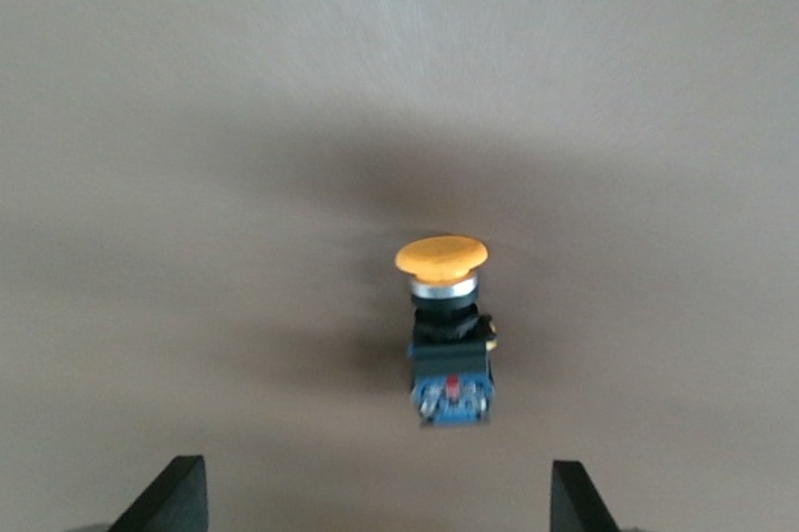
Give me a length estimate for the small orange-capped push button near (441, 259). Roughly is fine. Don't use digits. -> Four centimetres.
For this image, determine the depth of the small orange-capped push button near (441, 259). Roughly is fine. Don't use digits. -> Twenty-four centimetres.
